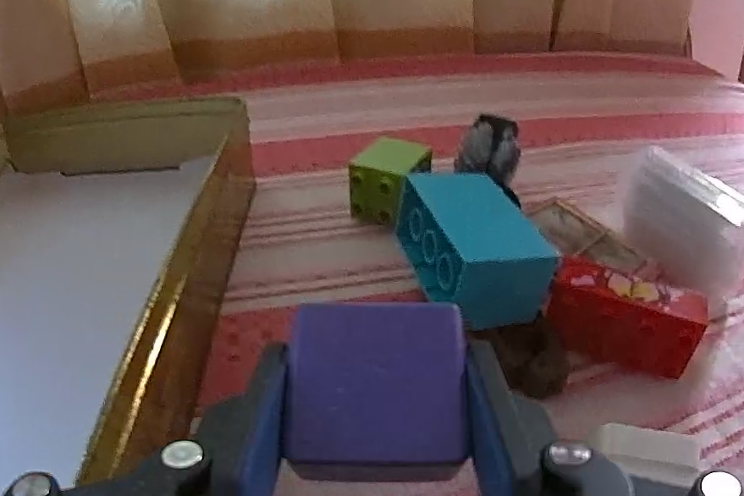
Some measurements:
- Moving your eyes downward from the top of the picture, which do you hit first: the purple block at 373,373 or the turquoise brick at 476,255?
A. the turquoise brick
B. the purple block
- A
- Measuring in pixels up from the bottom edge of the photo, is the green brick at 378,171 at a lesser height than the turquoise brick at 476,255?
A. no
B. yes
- A
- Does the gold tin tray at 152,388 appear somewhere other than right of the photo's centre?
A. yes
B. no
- A
